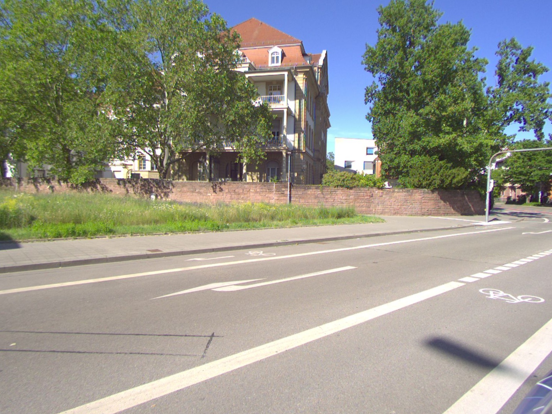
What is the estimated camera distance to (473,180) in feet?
137

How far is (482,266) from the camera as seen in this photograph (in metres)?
8.89

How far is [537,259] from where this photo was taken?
33.5ft

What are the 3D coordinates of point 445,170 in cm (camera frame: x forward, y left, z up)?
(3178, -1412, 290)

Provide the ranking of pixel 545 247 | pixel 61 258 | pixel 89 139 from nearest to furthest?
pixel 61 258, pixel 545 247, pixel 89 139

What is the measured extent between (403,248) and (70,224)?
1032 centimetres

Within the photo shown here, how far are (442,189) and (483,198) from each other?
7.60m

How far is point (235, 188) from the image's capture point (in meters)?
30.6

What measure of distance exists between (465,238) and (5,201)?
16946 millimetres

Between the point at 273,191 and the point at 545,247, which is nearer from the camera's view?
the point at 545,247

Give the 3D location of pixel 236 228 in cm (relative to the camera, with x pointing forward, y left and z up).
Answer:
(1472, 161, -82)

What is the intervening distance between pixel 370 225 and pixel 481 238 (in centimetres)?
491

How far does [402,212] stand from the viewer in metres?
31.9

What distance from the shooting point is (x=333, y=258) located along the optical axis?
9.74 meters

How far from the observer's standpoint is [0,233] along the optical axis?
383 inches

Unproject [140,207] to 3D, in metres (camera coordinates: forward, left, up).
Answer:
(16.27, 6.09, 0.00)

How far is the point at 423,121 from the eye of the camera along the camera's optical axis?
33702mm

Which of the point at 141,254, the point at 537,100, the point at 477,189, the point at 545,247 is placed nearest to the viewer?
the point at 141,254

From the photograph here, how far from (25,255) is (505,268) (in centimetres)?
1091

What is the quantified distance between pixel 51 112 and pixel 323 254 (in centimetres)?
3695

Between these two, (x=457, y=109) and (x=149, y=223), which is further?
(x=457, y=109)

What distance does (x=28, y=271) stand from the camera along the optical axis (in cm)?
715

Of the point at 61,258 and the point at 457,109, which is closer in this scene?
the point at 61,258
